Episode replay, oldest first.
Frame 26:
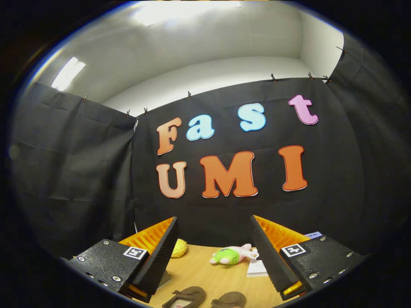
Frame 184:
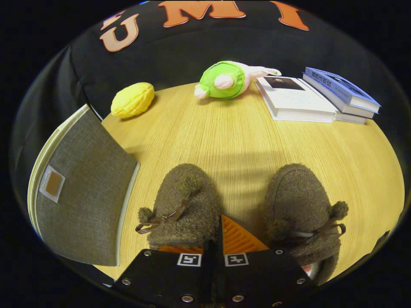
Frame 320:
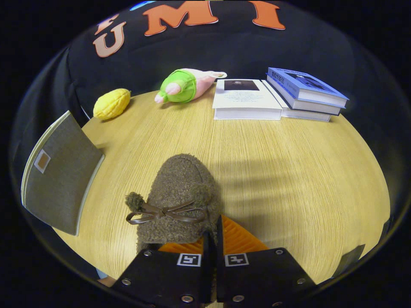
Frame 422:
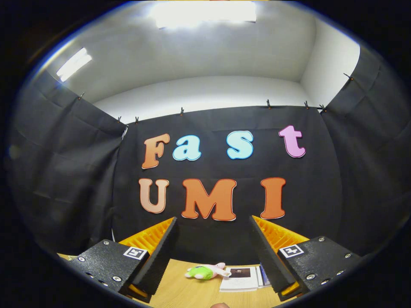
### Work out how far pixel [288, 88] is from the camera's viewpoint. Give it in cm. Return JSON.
{"result_cm": 205.2}

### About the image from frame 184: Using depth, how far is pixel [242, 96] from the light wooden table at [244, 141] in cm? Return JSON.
{"result_cm": 20.7}

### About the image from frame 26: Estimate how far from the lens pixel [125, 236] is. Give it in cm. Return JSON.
{"result_cm": 91.6}

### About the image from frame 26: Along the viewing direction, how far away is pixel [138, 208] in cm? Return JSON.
{"result_cm": 116.9}

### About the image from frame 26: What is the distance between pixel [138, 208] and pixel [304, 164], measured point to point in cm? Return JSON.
{"result_cm": 147.3}

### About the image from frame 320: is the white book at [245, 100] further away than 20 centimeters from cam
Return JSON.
{"result": true}

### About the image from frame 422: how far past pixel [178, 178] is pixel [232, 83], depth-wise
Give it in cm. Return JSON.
{"result_cm": 117.8}

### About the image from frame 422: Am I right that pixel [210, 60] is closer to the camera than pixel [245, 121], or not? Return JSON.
{"result": false}

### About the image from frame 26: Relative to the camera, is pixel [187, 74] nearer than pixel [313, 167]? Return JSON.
{"result": false}

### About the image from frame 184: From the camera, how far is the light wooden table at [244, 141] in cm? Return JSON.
{"result_cm": 25.5}

